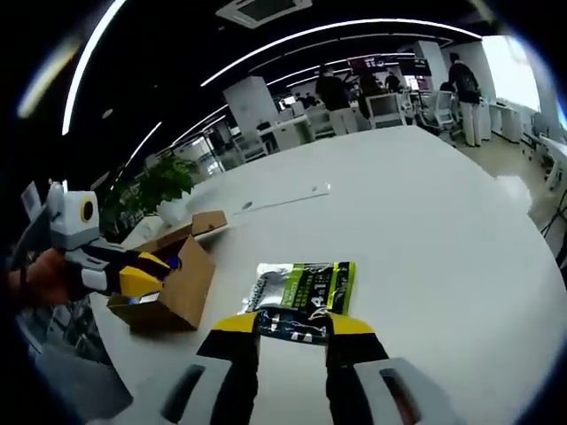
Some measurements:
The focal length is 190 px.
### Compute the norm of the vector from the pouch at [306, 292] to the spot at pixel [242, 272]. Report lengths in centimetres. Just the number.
14.0

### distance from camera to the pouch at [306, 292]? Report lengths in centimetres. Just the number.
24.0

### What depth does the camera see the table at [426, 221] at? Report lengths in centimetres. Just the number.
25.0

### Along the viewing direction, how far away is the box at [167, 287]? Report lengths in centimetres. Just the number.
22.8

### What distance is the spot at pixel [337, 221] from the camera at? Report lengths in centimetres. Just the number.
34.1

